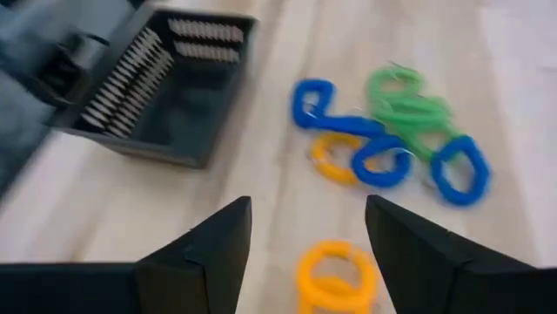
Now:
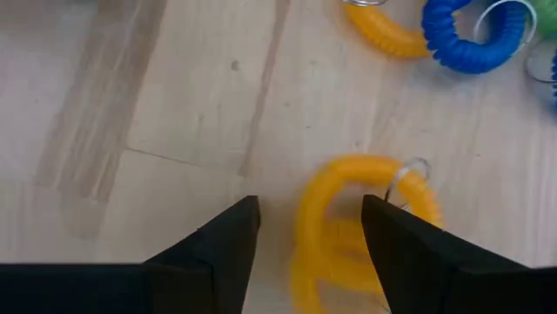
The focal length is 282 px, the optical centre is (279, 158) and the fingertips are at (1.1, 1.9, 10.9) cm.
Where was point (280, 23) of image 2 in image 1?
[285, 175]
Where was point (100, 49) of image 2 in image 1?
[201, 196]
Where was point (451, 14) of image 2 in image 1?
[362, 161]
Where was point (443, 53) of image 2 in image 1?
[366, 179]
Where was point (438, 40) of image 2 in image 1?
[361, 174]
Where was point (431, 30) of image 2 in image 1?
[358, 170]
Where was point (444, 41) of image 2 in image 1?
[364, 174]
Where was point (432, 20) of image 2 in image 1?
[357, 165]
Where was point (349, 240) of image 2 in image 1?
[329, 285]
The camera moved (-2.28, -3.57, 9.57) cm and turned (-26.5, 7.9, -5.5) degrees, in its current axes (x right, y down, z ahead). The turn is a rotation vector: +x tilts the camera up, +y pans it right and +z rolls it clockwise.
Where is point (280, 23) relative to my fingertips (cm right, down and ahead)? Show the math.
In image 1: (285, 175)
Lens distortion: small
Corrected for the turn = (285, 175) rotated by (26.5, -7.9, 5.5) degrees = (249, 36)
Parallax in x = 249 - 280 = -31 px
Pixels from centre = 249 - 279 = -30 px
Depth = (focal length · move right - pixels from centre · move ahead) / parallax = (282 · (-2.28) - (-30) · 9.57) / (-31) = (-642.96 - (-287.1)) / (-31) = -355.86 / (-31) = 11.5 cm
Right of the camera = (x - centre x) · depth / focal length = (280 - 279) · 11.5 / 282 = 0.0 cm
Down from the camera = (y - centre y) · depth / focal length = (23 - 158) · 11.5 / 282 = -5.5 cm
From the fingertips = (right, down, depth) - fingertips = (0.0, -5.5, 11.5) - (1.1, 1.9, 10.9) = (-1.1, -7.4, 0.6) cm
Between the fingers? no
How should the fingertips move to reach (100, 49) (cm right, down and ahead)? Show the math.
In image 1: (201, 196)
Lens distortion: small
Corrected for the turn = (201, 196) rotated by (26.5, -7.9, 5.5) degrees = (154, 49)
Parallax in x = 154 - 100 = 54 px
Pixels from centre = 154 - 279 = -125 px
Depth = (focal length · move right - pixels from centre · move ahead) / parallax = (282 · (-2.28) - (-125) · 9.57) / 54 = (-642.96 - (-1196.25)) / 54 = 553.29 / 54 = 10.2 cm
Right of the camera = (x - centre x) · depth / focal length = (100 - 279) · 10.2 / 282 = -6.5 cm
Down from the camera = (y - centre y) · depth / focal length = (49 - 158) · 10.2 / 282 = -3.9 cm
From the fingertips = (right, down, depth) - fingertips = (-6.5, -3.9, 10.2) - (1.1, 1.9, 10.9) = (-7.6, -5.8, -0.7) cm
Between the fingers? no
